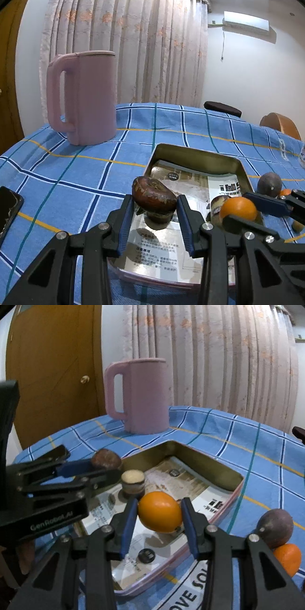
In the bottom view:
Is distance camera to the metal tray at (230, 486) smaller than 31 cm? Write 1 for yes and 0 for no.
1
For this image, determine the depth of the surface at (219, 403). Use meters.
1.11 m from the camera.
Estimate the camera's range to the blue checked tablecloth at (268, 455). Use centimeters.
About 26 cm.
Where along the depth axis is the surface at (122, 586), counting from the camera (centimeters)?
Around 10 cm.
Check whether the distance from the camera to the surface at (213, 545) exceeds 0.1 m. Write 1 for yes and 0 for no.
0
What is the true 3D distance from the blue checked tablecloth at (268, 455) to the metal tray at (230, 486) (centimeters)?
My estimate is 19 cm.
